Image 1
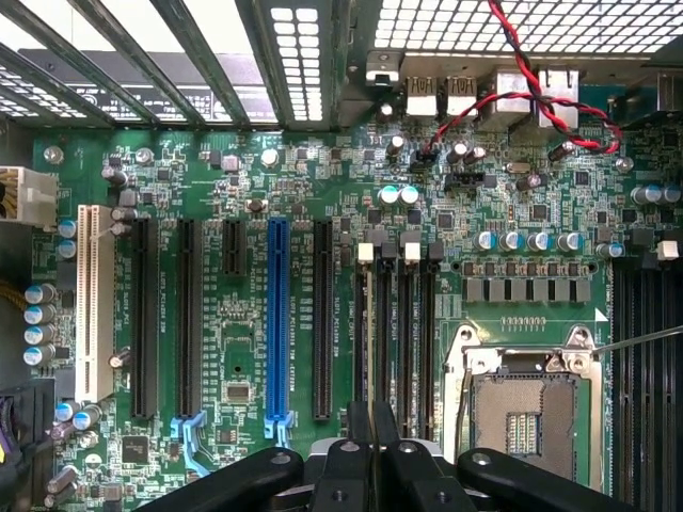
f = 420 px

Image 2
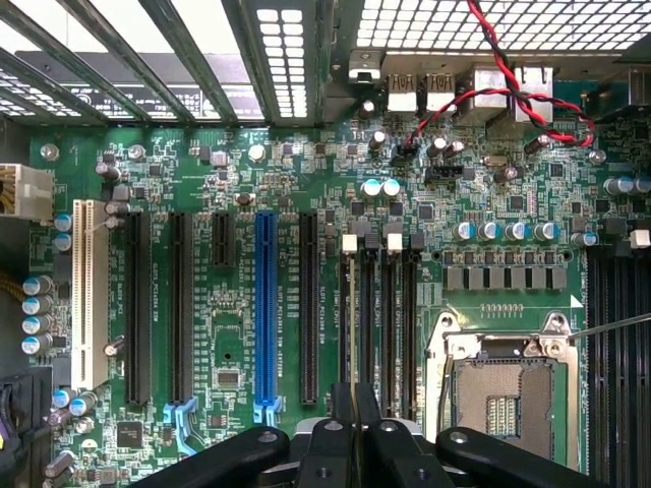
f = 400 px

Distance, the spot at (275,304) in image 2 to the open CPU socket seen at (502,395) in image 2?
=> 4.8 inches.
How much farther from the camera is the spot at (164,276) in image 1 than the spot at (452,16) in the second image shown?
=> 2.2 inches.
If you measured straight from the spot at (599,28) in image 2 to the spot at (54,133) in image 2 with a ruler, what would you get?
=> 9.5 inches.
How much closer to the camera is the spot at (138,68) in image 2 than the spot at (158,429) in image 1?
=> 2.3 inches.
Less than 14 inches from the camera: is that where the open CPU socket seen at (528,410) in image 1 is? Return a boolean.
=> True
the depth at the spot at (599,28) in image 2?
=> 5.9 inches.
